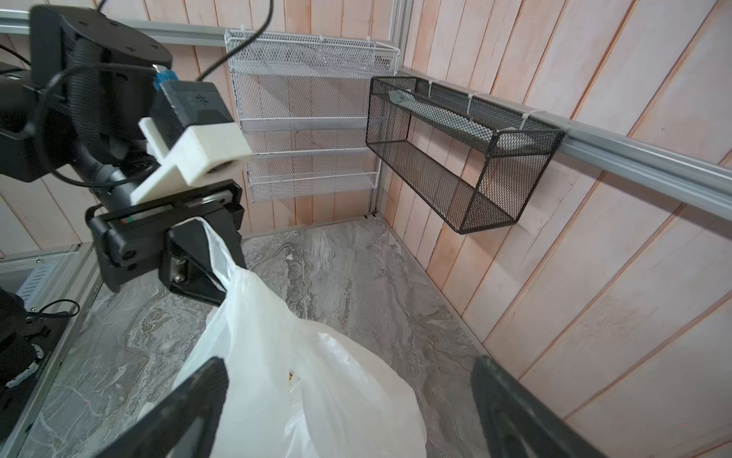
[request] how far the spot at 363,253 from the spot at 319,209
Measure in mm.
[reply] Close to 198 mm.
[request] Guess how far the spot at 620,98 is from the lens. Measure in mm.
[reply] Its depth is about 301 mm.
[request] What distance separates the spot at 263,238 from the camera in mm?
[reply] The camera is 708 mm from the spot at 263,238.
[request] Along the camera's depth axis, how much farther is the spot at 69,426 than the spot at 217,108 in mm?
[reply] Roughly 214 mm farther from the camera.
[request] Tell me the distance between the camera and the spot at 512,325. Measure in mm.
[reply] 469 mm.
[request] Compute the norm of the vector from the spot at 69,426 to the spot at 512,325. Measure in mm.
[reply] 711 mm
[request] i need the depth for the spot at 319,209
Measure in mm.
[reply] The depth is 783 mm.
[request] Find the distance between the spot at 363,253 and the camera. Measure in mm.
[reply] Approximately 687 mm.
